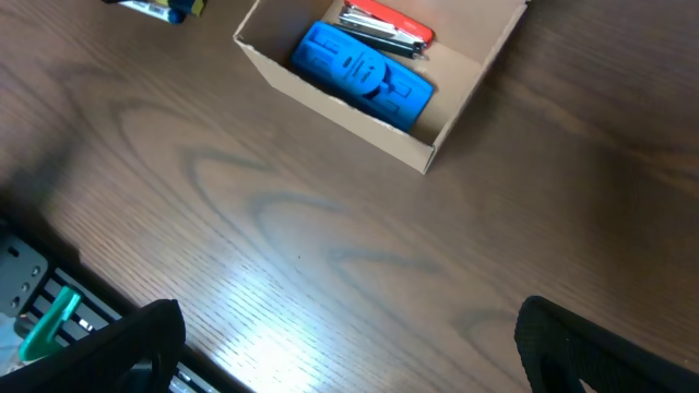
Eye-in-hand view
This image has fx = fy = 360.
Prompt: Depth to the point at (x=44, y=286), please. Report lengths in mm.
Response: about 367 millimetres

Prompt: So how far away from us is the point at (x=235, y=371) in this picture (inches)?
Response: about 13.8 inches

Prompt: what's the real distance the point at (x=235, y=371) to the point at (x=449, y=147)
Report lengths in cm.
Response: about 31.0 centimetres

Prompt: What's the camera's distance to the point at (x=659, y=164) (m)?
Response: about 0.329 metres

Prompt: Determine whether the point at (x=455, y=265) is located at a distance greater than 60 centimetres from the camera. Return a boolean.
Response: false

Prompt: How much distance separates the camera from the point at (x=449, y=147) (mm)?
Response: about 356 millimetres

